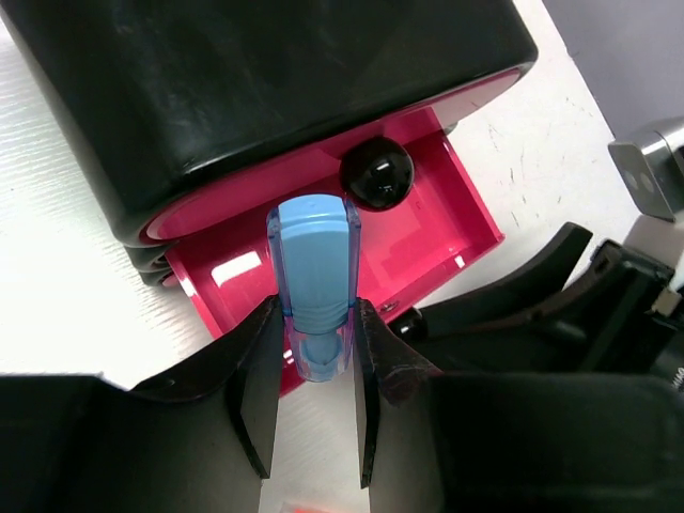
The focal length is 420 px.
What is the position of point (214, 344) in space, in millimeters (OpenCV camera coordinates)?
(-28, 20, 99)

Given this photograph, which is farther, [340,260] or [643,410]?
[340,260]

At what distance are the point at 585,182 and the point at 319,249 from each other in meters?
0.419

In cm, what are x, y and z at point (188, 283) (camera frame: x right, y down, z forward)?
(-6.5, 1.0, 18.7)

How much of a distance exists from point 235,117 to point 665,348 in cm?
17.7

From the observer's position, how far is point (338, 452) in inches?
11.73

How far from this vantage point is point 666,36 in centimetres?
43.0

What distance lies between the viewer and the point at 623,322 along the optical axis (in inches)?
6.35

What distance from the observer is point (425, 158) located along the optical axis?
0.856ft

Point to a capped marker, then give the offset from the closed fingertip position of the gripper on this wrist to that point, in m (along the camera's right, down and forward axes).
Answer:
[313, 257], offset (-0.001, -0.018, -0.028)

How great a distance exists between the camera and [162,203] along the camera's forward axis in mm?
122

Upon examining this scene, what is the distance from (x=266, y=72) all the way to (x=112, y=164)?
0.178ft

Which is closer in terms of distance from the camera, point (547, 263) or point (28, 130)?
point (547, 263)

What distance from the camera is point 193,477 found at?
0.204 feet

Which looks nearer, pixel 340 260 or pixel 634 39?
pixel 340 260

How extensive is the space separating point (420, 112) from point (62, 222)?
232mm

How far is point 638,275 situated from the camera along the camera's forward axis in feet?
0.514

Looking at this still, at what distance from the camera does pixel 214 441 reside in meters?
0.064
